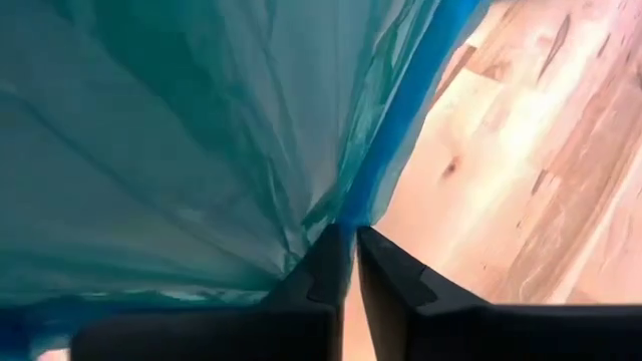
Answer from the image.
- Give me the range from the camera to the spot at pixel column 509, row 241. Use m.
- 0.276 meters
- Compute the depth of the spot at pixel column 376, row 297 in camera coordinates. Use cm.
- 8.0 centimeters
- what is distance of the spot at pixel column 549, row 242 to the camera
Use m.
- 0.271 meters
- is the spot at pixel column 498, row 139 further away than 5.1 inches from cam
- Yes
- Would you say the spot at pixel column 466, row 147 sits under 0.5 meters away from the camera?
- Yes
